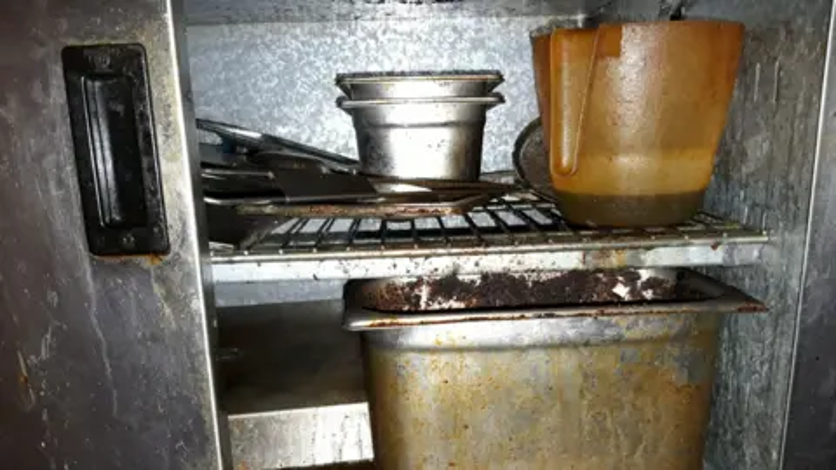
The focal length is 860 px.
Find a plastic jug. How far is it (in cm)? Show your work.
Pixel: (634, 117)
Edge pixels: (582, 223), (681, 21)
Size in the image = √((681 − 582)² + (223 − 21)²) = 225 px
True size ≈ 17.4 cm
Depth = focal length × true size ÷ size in the image = 860 × 17.4 ÷ 225 = 66.5 cm
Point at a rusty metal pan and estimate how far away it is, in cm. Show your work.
Pixel: (537, 298)
Edge pixels: (349, 302), (760, 302)
Size in the image = 760 − 349 = 411 px
True size ≈ 37.0 cm
Depth = focal length × true size ÷ size in the image = 860 × 37.0 ÷ 411 = 77.4 cm
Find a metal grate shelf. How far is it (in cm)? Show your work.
Pixel: (479, 248)
Edge pixels: (213, 253), (767, 237)
Size in the image = √((767 − 213)² + (253 − 237)²) = 554 px
True size ≈ 42.9 cm
Depth = focal length × true size ÷ size in the image = 860 × 42.9 ÷ 554 = 66.6 cm
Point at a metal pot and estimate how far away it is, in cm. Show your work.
Pixel: (418, 84)
Edge pixels: (337, 84), (502, 80)
Size in the image = √((502 − 337)² + (84 − 80)²) = 165 px
True size ≈ 15.3 cm
Depth = focal length × true size ÷ size in the image = 860 × 15.3 ÷ 165 = 79.7 cm
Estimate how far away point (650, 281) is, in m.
0.768
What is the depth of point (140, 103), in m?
0.576
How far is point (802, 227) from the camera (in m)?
0.624
